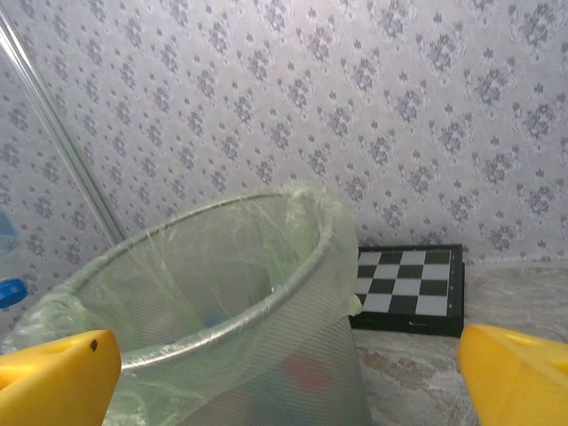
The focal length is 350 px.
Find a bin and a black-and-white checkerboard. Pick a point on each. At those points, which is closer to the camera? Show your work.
Bin: pixel (222, 328), depth ≈ 20.2 cm
Black-and-white checkerboard: pixel (408, 288), depth ≈ 54.5 cm
Depths: 20.2 < 54.5
Closer: bin
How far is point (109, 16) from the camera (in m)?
0.665
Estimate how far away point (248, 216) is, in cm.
42.8
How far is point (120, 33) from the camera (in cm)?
67.4
